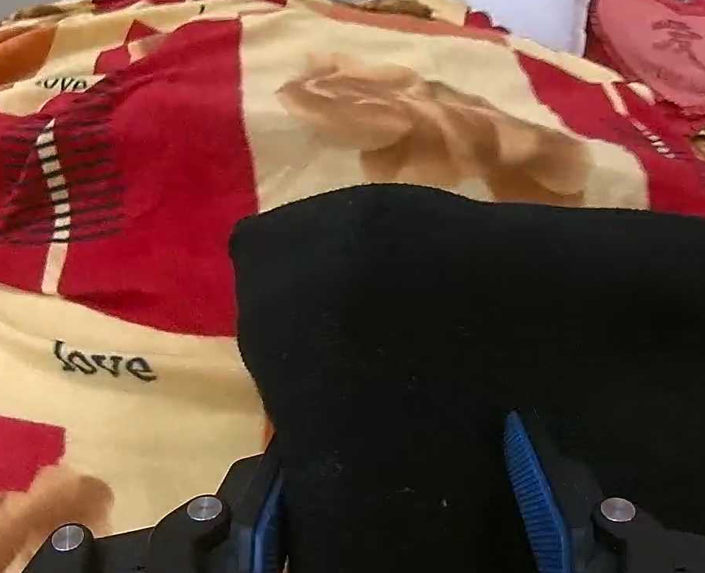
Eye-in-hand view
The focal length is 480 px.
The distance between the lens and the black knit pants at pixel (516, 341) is 5 inches.
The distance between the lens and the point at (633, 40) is 26 inches.
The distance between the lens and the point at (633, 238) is 5 inches.
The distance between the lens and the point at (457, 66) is 14 inches.
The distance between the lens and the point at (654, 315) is 5 inches.
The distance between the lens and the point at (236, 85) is 11 inches.
